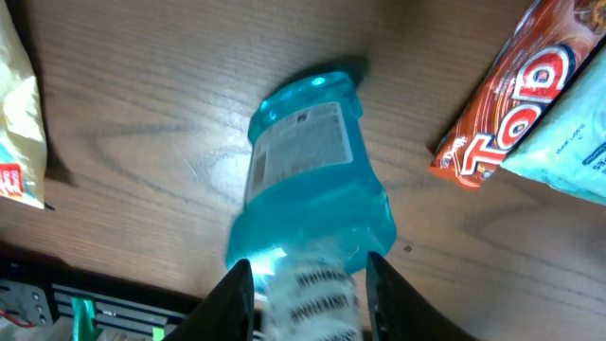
- Looking down the gripper's axis, how far ahead of the tips is the bottle seen at (308,161)? Round it.
- 6 centimetres in the pointing direction.
